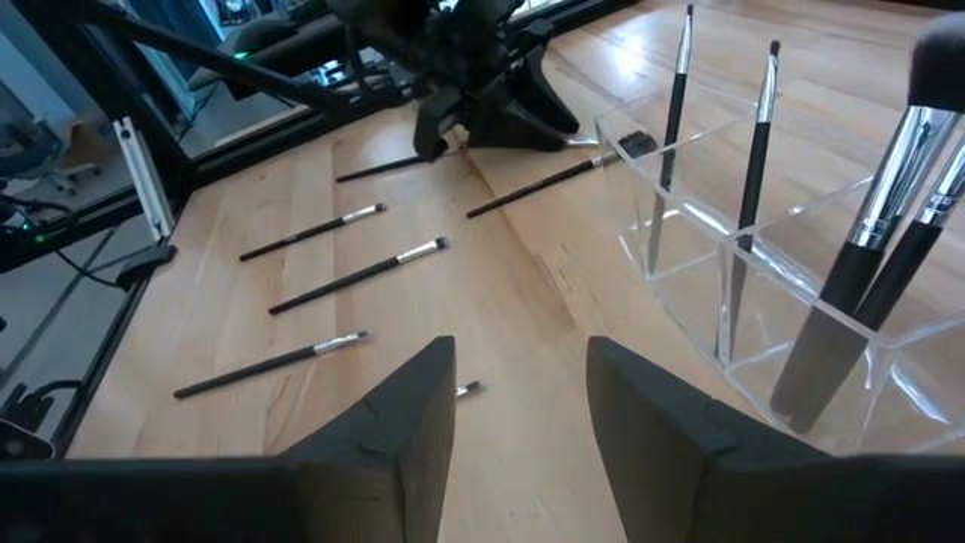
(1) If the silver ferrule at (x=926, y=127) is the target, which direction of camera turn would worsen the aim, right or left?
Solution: left
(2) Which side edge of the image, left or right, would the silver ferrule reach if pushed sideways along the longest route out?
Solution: left
